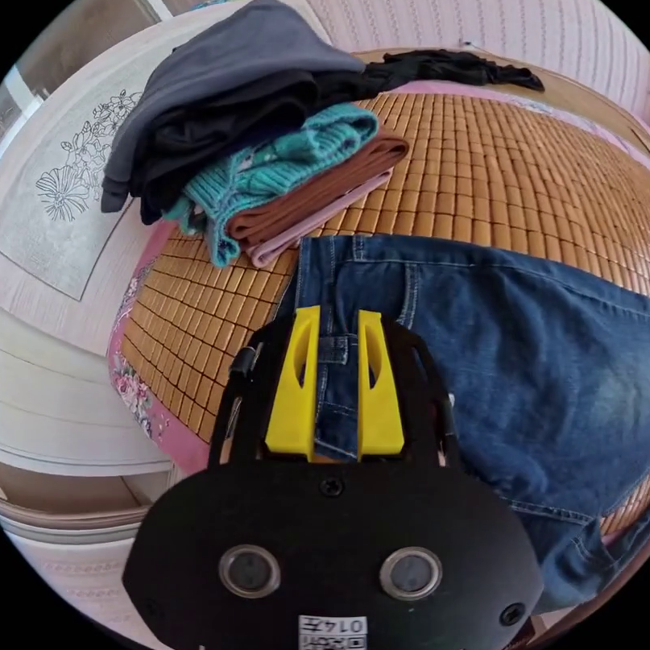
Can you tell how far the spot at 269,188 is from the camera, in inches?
Estimated at 8 in.

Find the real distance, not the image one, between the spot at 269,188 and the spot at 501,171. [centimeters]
roughly 36 cm

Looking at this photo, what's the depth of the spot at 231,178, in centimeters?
Somewhere near 19 cm.

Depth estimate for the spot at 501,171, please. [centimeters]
Roughly 24 cm.

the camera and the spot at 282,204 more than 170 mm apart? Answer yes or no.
yes

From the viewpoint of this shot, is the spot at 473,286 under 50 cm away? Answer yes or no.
yes

